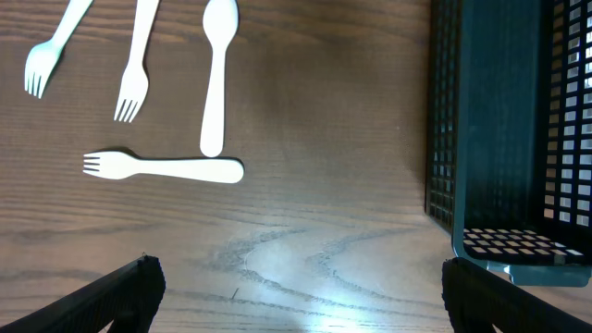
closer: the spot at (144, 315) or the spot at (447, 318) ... The spot at (144, 315).
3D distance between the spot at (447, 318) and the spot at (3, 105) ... 19.3 inches.
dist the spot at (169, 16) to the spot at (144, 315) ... 11.4 inches.
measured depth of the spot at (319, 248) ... 11.7 inches.
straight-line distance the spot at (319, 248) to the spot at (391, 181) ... 3.8 inches.
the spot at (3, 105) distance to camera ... 11.6 inches.
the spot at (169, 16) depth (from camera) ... 11.5 inches.
